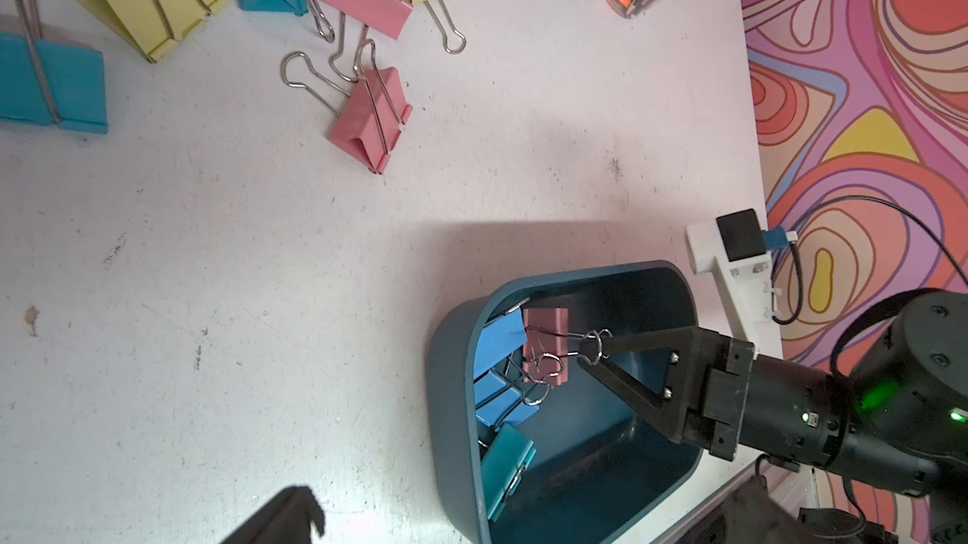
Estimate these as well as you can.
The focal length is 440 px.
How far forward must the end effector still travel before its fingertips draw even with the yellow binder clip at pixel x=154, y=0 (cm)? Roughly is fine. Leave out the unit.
16
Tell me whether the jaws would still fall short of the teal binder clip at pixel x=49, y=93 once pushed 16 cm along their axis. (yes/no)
no
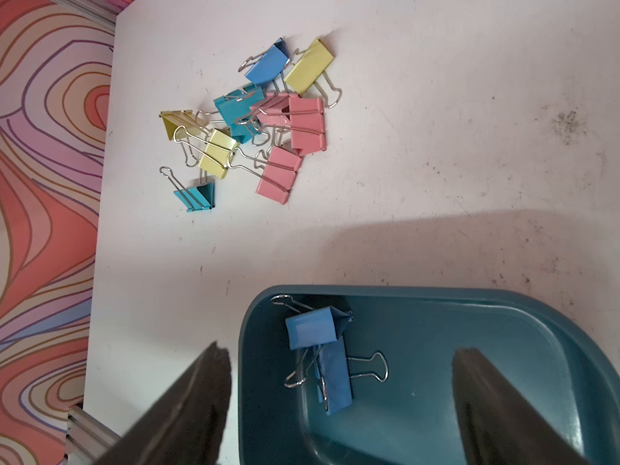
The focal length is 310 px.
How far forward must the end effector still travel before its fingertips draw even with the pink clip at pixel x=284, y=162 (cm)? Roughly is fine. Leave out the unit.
24
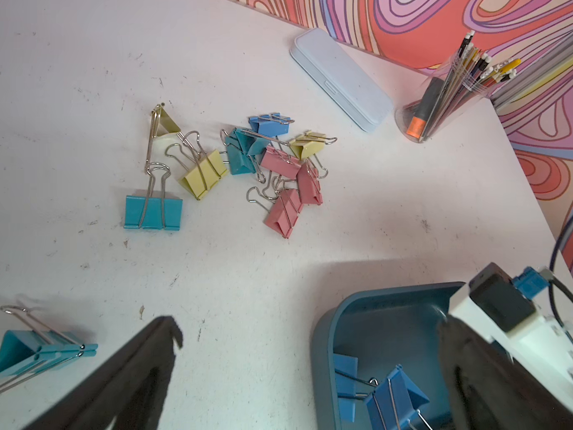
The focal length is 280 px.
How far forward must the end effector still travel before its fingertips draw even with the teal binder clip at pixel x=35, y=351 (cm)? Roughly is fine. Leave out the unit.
5
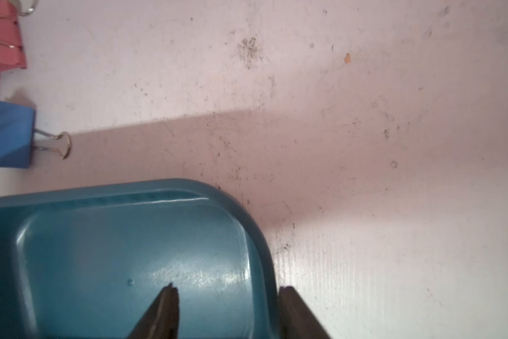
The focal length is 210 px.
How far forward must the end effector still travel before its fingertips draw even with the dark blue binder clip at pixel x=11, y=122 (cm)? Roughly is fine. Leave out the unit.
12
